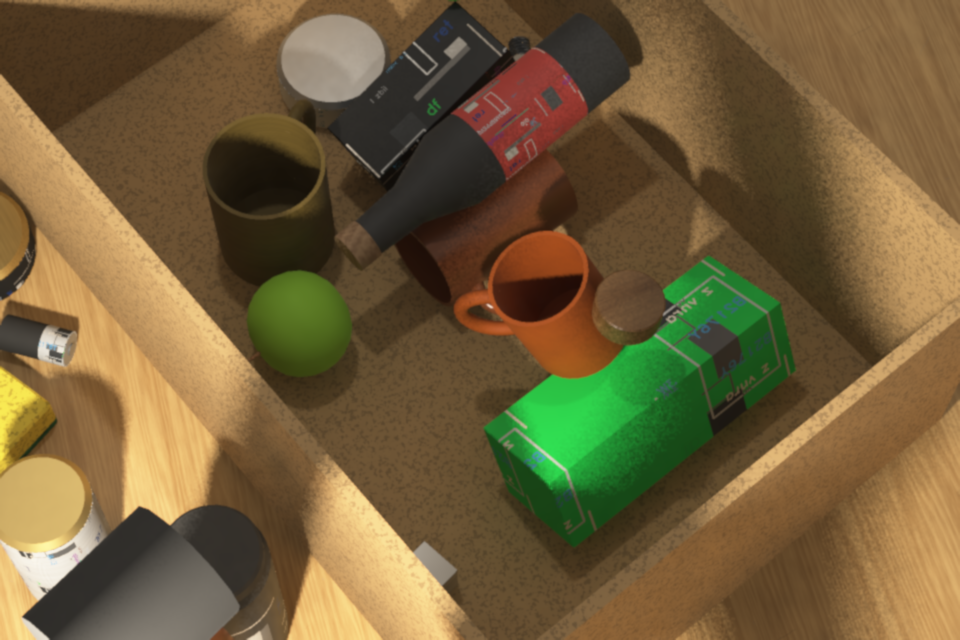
Length of the straight line joining the cylinder near x=628, y=307 and the mug near x=270, y=183? Use metres. Roughly is fine. Use a full sentence.
Answer: The distance separating the cylinder near x=628, y=307 and the mug near x=270, y=183 is roughly 0.3 m.
Depth-wise, which is further back, the cylinder near x=628, y=307 or the mug near x=270, y=183? Use a full sentence.
Answer: As for the cylinder near x=628, y=307 and the mug near x=270, y=183, the farther away is the mug.
How far from the camera would you say the battery near x=37, y=340 is? Use metres. Roughly is fine. Use a full sentence.
Answer: The range from the camera to the battery near x=37, y=340 is 1.5 m.
Are the camera and the spot at pixel x=480, y=476 less than 2 m apart? (Y/N)
Answer: Y
How far is the spot at pixel x=359, y=533 from where the picture was taken? Use metres. Roughly is fine. Use a full sentence.
Answer: From where the picture was taken, the spot at pixel x=359, y=533 is about 1.2 m away.
In this picture, how far from the camera is the spot at pixel x=687, y=208? Use metres. Roughly is fine. Use a full sentence.
Answer: The distance between the lens and the spot at pixel x=687, y=208 is 1.5 m.
Give me the range from the camera to the spot at pixel x=269, y=260. Use metres. Roughly is fine. Use a full sentence.
Answer: The camera sees the spot at pixel x=269, y=260 at a depth of 1.5 m.
